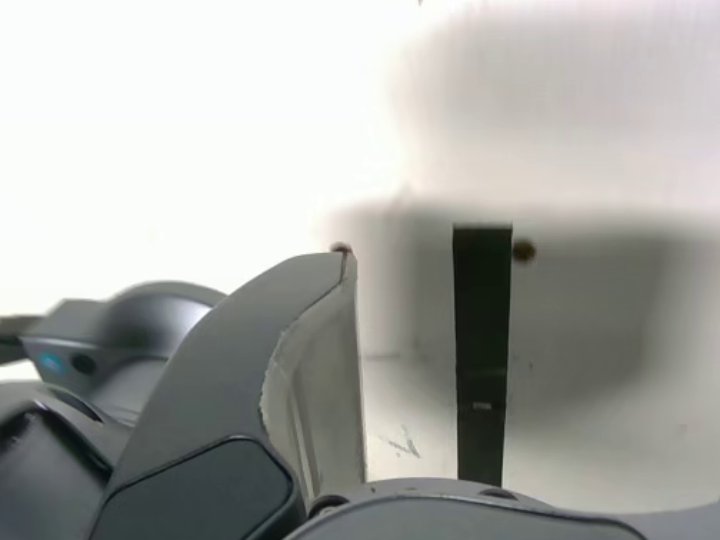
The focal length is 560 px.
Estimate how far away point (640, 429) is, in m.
0.224
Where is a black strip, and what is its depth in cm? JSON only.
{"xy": [483, 253], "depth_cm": 19.6}
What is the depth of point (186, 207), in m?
0.209
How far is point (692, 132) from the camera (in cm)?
16.2
